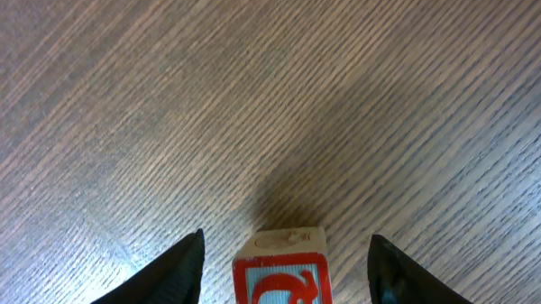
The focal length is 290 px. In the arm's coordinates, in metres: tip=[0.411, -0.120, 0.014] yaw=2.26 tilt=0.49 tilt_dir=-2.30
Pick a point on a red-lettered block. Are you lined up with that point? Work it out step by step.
Red-lettered block: at (281, 276)
Going straight down, the gripper lands at: (285, 248)
Offset right in the picture ≈ -0.002 m
Offset up in the picture ≈ -0.007 m
Picture right, in the arm's axes = (cos(yaw), sin(yaw)) = (cos(2.26), sin(2.26)) = (-0.636, 0.772)
Picture up, in the arm's axes = (-sin(yaw), cos(yaw)) = (-0.772, -0.636)
Move = offset right * picture right + offset up * picture up = -0.002 * (-0.636, 0.772) + (-0.007) * (-0.772, -0.636) = (0.007, 0.003) m
Goal = tip + move = (0.411, -0.120) + (0.007, 0.003) = (0.418, -0.117) m
Length of the move = sqrt(0.007^2 + 0.003^2) = 0.008 m
Lined up (within 0.02 m)? 0.008 < 0.02, so yes
